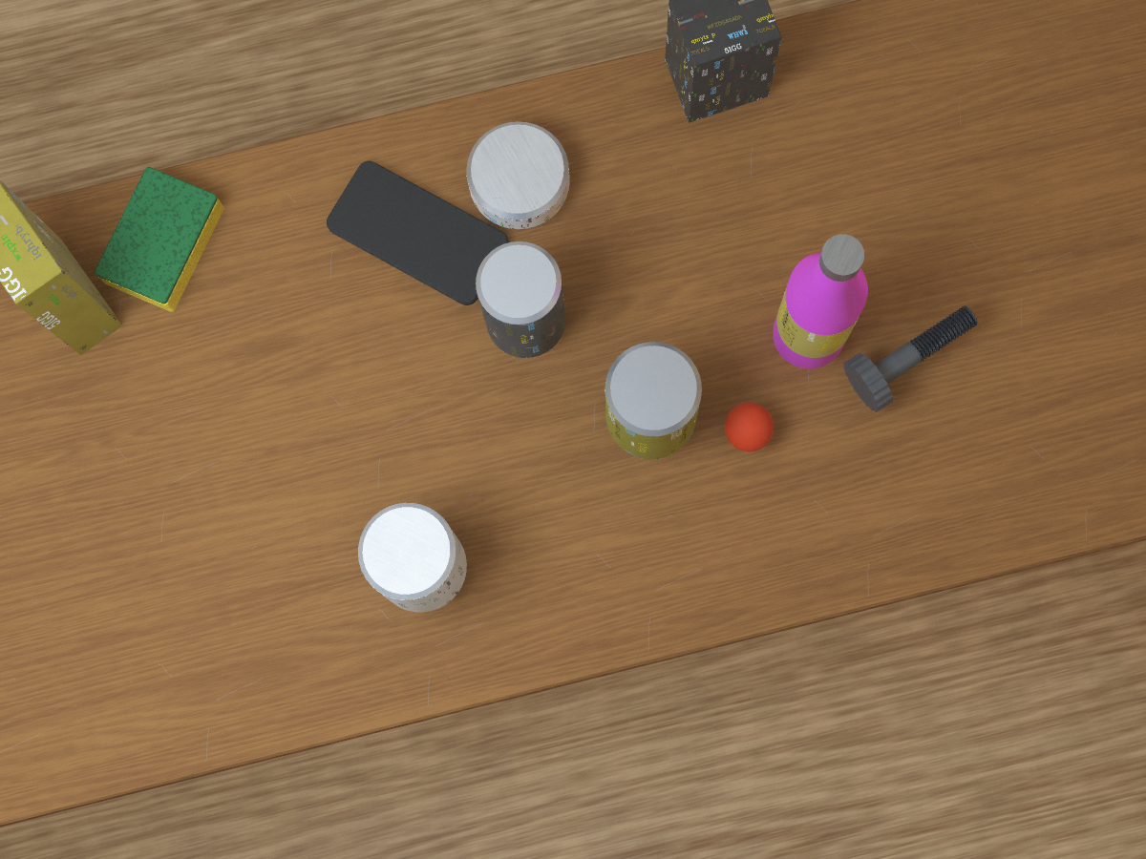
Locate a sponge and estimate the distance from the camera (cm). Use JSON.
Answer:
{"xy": [159, 239], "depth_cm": 149.8}

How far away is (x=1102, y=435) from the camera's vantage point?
1.48 m

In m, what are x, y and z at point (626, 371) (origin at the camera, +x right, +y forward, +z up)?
(0.041, 1.388, 0.044)

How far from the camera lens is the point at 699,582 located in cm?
146.7

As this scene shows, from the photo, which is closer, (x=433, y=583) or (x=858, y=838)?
(x=433, y=583)

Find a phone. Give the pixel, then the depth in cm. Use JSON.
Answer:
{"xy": [413, 231], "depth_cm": 151.9}

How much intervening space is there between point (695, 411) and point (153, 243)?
0.47 metres

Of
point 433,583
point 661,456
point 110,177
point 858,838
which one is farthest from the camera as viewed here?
point 110,177

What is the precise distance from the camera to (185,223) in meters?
1.50

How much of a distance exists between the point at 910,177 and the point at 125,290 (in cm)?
66.3

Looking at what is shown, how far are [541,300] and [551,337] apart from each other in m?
0.08

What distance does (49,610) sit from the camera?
4.839ft

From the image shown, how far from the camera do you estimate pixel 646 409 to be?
1.38m

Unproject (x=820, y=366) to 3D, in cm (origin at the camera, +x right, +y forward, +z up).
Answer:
(20.4, 149.7, 5.2)

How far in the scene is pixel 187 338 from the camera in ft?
4.97

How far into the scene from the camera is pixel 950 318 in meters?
1.47

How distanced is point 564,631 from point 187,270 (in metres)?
0.43

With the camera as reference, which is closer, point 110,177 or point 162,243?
point 162,243

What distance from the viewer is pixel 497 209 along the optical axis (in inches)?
58.80
